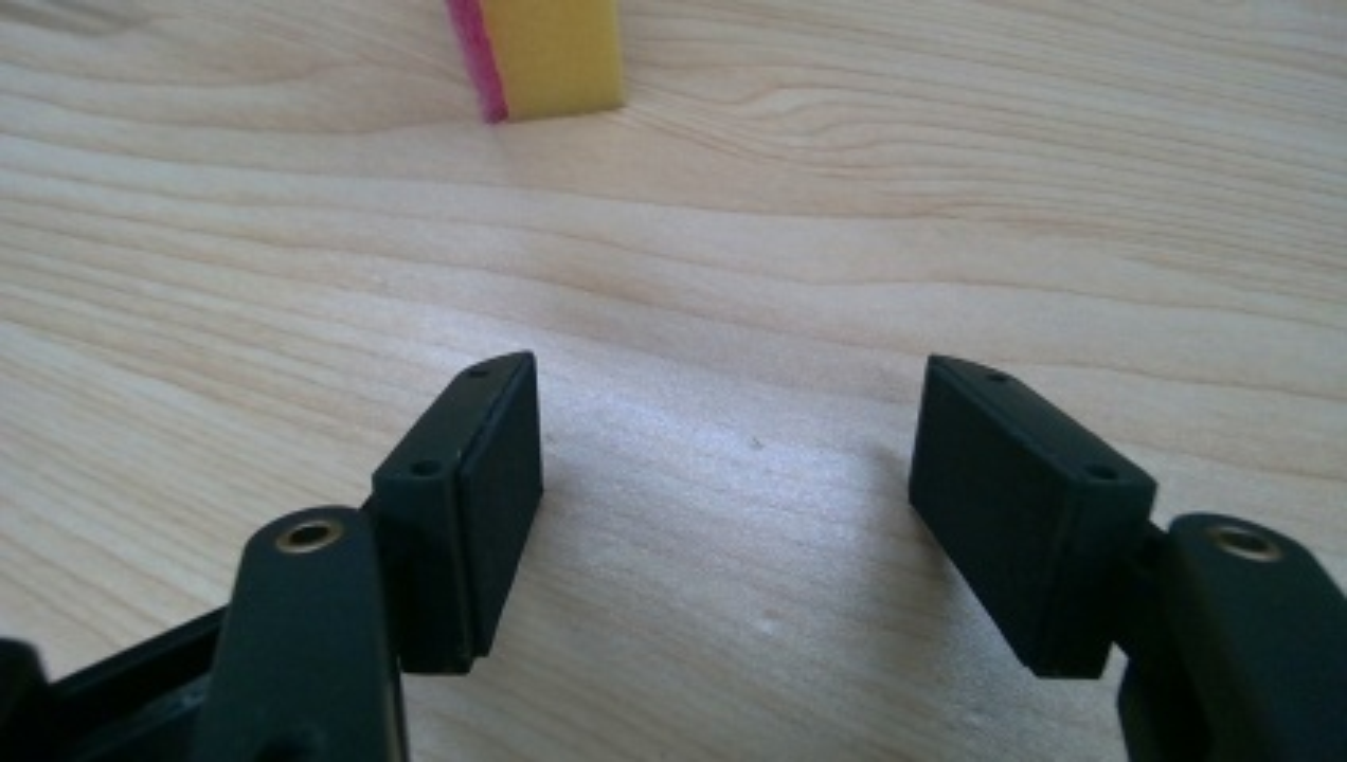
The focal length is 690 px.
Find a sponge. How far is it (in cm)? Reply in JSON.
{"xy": [541, 42], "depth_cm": 13.4}
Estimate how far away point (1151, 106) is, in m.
0.153
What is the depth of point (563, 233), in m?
0.135
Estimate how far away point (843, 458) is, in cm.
11.2
